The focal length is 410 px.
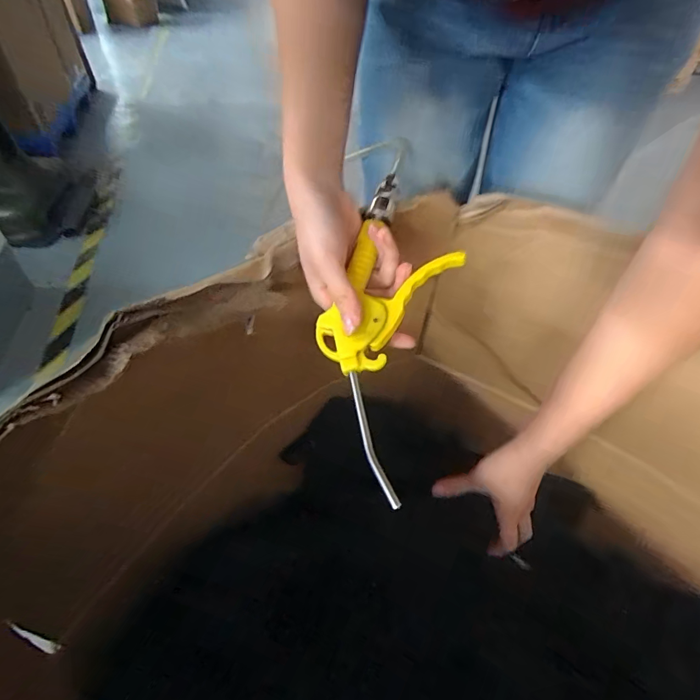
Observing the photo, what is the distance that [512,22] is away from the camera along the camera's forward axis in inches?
14.84

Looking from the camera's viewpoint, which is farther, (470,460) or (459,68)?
(470,460)

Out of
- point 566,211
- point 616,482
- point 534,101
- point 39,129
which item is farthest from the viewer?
point 39,129

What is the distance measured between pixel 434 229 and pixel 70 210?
1615mm

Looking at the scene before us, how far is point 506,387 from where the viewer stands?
533 mm

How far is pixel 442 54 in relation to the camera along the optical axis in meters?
0.40

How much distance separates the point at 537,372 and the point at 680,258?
258 mm

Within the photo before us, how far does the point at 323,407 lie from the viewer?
544 millimetres

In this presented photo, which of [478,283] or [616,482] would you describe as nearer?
[478,283]

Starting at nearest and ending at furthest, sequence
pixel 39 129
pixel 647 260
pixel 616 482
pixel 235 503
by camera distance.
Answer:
pixel 647 260 < pixel 235 503 < pixel 616 482 < pixel 39 129

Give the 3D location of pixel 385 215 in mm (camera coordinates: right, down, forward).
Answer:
(30, -112, 343)

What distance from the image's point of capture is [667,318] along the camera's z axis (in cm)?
26.1

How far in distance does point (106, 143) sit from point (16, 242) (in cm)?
115.3

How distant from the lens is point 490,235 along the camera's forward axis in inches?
16.18

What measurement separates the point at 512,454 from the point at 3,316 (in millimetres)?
1182

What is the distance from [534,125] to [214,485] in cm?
50.0

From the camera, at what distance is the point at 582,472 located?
0.55 meters

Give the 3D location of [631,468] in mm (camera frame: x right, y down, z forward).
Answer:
(351, 148, 515)

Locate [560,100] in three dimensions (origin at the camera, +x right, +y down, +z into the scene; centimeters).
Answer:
(20.0, -23.7, 39.2)

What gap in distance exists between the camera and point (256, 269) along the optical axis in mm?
327

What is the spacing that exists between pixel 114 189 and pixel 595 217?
6.318 feet

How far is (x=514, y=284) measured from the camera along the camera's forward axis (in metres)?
0.44

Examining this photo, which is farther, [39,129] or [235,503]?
[39,129]
